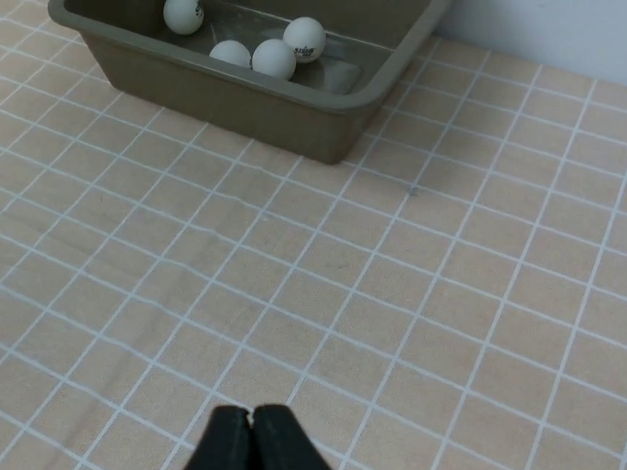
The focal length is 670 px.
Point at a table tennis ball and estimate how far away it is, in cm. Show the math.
Position in the image: (305, 36)
Endpoints: (291, 48), (322, 28)
Size in the image = √((322 - 291)² + (48 - 28)²) = 37 px
True size ≈ 3.3 cm
Distance = focal length · true size / size in the image = 670 · 3.3 / 37 = 59.8 cm
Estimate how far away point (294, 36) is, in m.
0.619
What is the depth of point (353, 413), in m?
0.433
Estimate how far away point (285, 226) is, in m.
0.529
